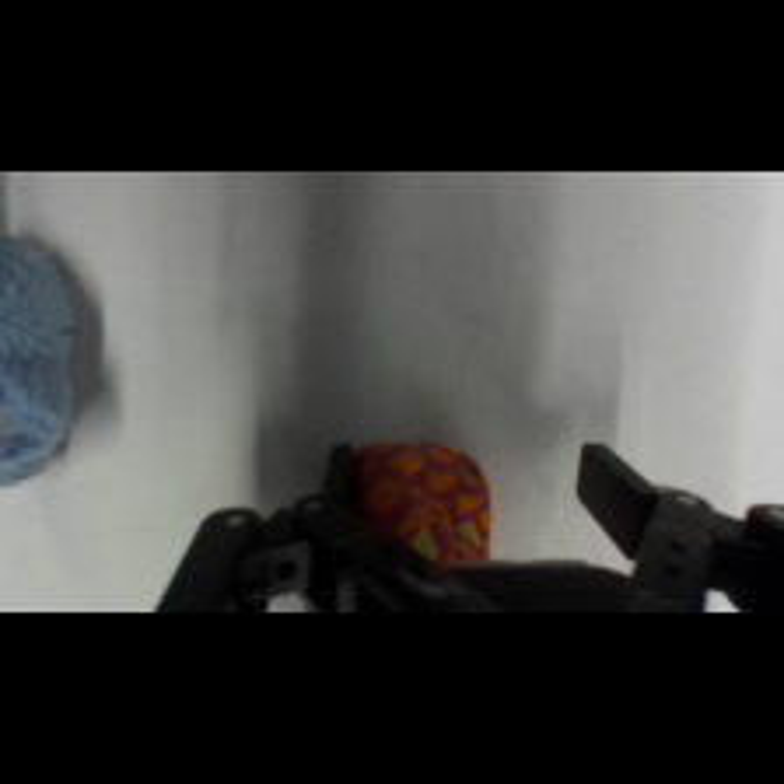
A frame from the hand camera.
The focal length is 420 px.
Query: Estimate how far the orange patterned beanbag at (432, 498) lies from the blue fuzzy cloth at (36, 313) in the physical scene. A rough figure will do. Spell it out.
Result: Thirteen centimetres
